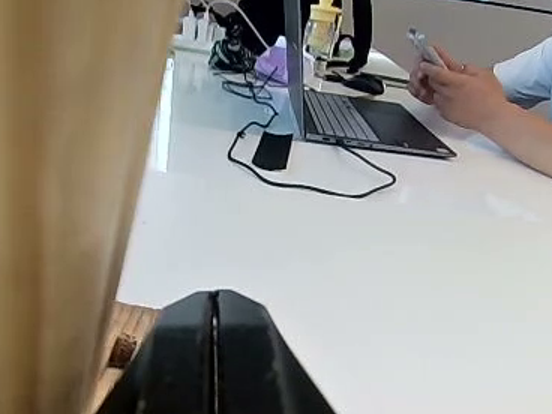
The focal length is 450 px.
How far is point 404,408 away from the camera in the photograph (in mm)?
269

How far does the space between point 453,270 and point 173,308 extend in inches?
15.55

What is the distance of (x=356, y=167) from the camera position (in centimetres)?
66.1

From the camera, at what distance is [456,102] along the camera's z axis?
2.785 feet

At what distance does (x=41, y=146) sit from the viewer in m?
0.065

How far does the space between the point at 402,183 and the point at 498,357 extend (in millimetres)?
332

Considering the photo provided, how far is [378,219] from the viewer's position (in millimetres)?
514

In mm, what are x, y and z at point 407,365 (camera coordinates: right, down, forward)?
(88, 107, 305)

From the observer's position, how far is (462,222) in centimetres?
54.1

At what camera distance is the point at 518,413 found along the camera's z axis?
0.926 ft

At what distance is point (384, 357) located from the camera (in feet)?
1.010

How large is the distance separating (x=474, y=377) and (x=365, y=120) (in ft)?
2.010

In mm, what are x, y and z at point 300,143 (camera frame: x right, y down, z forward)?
(36, -95, 727)

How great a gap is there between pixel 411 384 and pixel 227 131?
1.723ft

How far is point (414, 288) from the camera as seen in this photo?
1.301ft

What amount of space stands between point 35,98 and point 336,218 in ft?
1.480

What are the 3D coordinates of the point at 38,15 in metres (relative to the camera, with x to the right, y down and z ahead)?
(-0.029, -0.023, 0.057)
